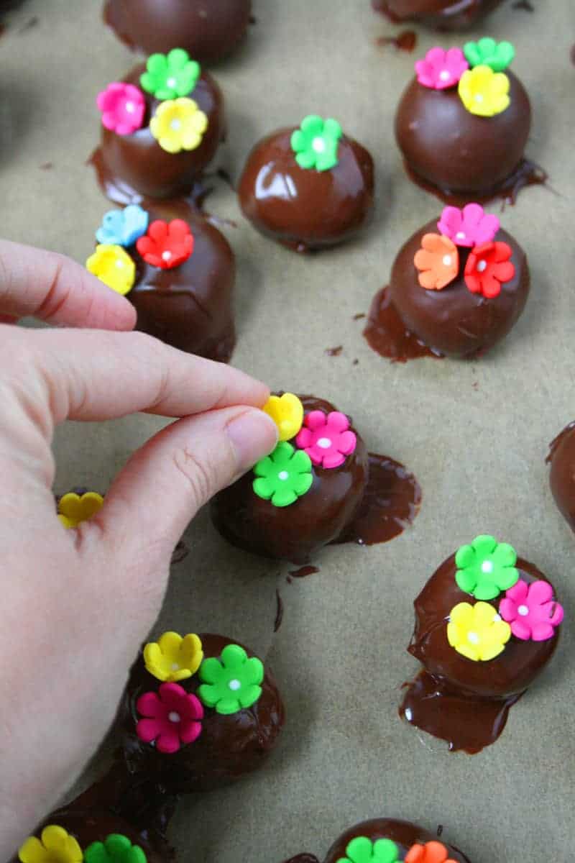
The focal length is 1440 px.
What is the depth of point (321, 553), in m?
0.313
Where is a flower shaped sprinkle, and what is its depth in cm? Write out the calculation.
Position in the image: (169, 718)
Opposite edges: (145, 742), (191, 695)
Apparent size = sqrt((191 - 145)**2 + (742 - 695)**2) = 66 px
Real size ~ 1.3 cm
Distance = focal length * real size / apparent size = 1440 * 1.3 / 66 = 28.4 cm
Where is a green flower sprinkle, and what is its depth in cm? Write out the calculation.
Position in the image: (230, 680)
Opposite edges: (205, 704), (256, 656)
Apparent size = sqrt((256 - 205)**2 + (704 - 656)**2) = 70 px
Real size ~ 1.4 cm
Distance = focal length * real size / apparent size = 1440 * 1.4 / 70 = 28.8 cm
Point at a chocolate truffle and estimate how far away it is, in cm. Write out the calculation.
Position in the image: (479, 642)
Opposite edges: (450, 749), (510, 545)
Apparent size = sqrt((510 - 450)**2 + (749 - 545)**2) = 213 px
Real size ~ 4.3 cm
Distance = focal length * real size / apparent size = 1440 * 4.3 / 213 = 29.1 cm
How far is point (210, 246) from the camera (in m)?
0.328
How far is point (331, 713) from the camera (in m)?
0.298
